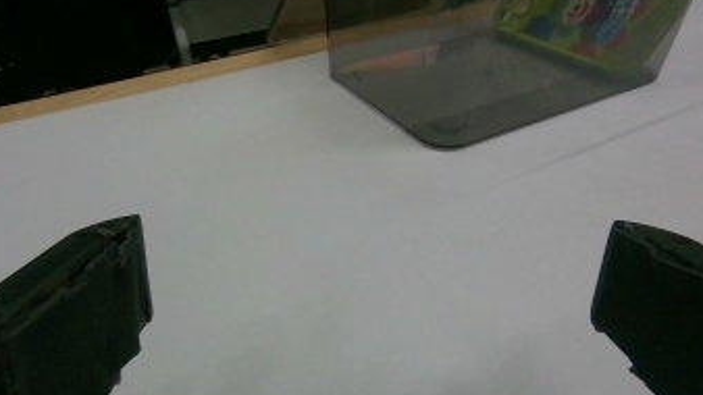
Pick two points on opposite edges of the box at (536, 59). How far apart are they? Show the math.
Physical size ≈ 25.3 cm
Opposite edges: (331, 59), (664, 59)
Size in pixels = 664 − 331 = 333 px
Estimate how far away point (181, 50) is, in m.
1.615
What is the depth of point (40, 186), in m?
0.286
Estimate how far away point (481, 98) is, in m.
0.275
